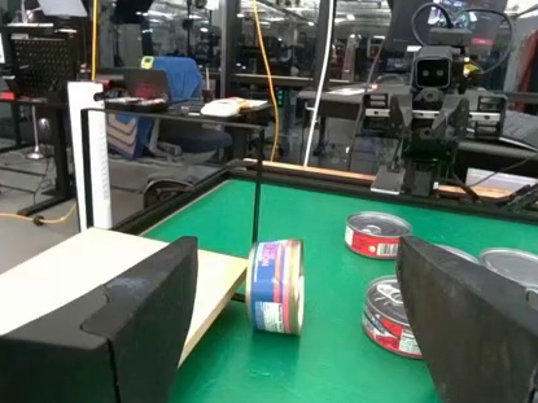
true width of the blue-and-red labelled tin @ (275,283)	5 cm
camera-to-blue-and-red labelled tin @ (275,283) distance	34 cm
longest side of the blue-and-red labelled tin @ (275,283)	8 cm
